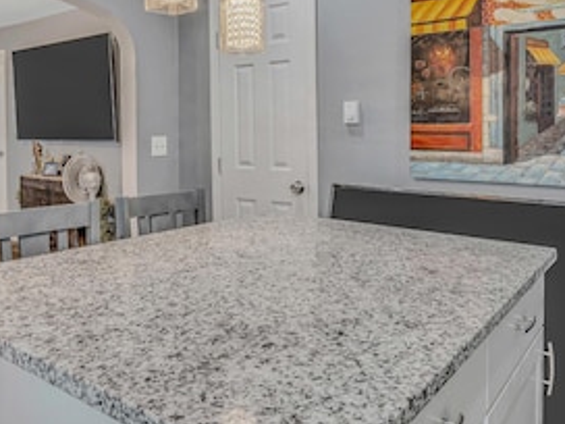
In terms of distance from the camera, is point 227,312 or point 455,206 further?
point 455,206

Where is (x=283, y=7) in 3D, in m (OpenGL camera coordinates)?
(-0.01, 1.19, -3.15)

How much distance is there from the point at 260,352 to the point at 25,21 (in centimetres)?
579

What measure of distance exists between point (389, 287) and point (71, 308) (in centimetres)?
68

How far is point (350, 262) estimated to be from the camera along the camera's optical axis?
1.51m

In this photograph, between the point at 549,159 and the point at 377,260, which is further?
the point at 549,159

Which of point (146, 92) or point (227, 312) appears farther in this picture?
point (146, 92)

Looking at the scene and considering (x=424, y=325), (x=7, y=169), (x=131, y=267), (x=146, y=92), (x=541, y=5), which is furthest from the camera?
(x=7, y=169)

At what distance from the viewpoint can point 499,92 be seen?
2.57 metres

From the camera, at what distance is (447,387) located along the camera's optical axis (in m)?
0.95

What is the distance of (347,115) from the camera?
2.97 m

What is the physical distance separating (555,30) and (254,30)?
1339 mm

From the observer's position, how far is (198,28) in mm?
3529

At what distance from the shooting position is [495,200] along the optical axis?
2576mm

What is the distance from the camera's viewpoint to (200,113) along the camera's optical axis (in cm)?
360

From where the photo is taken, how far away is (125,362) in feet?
2.73

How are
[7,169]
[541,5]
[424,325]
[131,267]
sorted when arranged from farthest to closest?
[7,169]
[541,5]
[131,267]
[424,325]

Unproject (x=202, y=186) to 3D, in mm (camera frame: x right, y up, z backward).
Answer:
(-550, 181, -3640)

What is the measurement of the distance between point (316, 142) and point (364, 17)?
706mm

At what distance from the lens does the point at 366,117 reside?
9.66 ft

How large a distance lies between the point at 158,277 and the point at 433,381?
704 millimetres

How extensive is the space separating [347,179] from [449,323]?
202cm

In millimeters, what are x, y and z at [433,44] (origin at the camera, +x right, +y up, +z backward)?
(696, 805, -2692)
